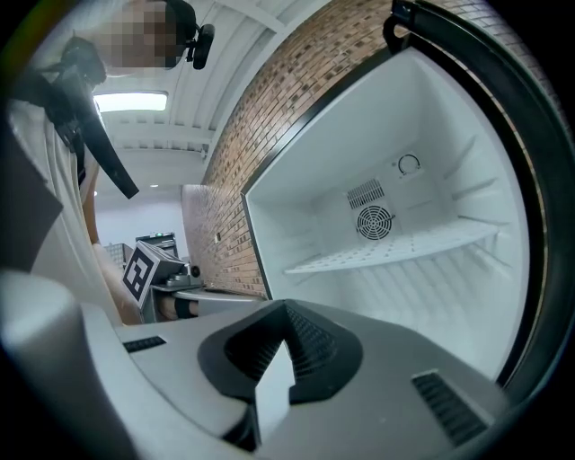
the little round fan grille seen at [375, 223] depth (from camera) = 0.28 m.
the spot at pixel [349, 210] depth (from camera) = 0.33 m.
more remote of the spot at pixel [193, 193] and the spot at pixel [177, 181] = The spot at pixel [193, 193].
